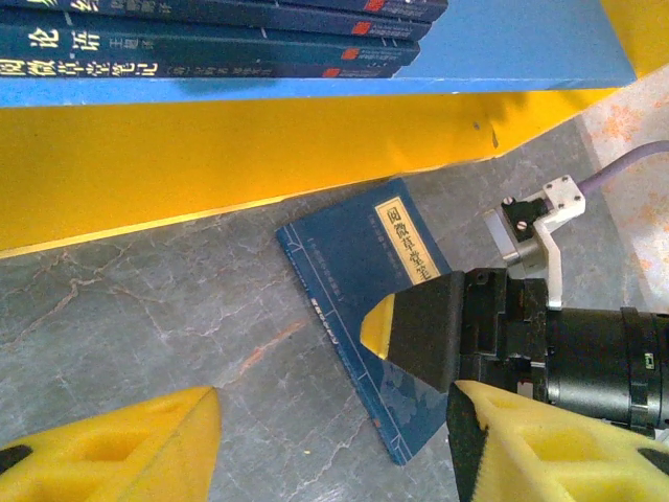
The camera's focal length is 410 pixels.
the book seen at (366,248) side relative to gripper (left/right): right
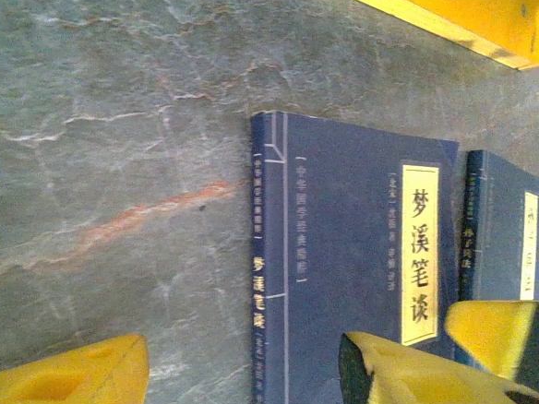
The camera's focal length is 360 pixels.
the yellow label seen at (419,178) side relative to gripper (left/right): right
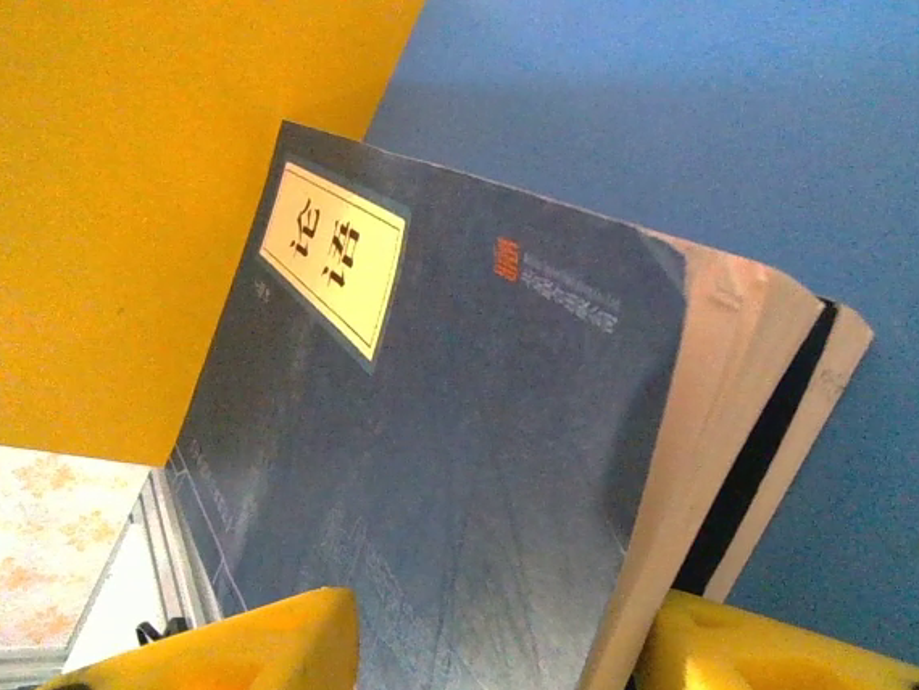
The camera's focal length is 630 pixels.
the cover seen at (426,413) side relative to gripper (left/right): left
